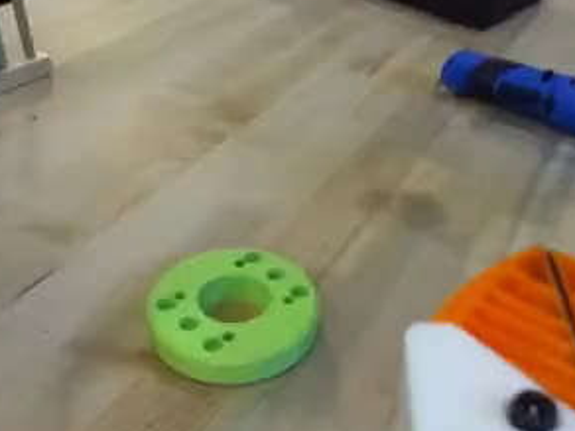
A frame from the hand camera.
Pixel [221, 349] — depth? Answer: Approximately 353 millimetres.
Pixel [477, 313] and pixel [83, 430]: distance? Answer: Around 252 millimetres.
Let me know the depth of pixel [113, 309]. Answer: 401 millimetres, roughly.
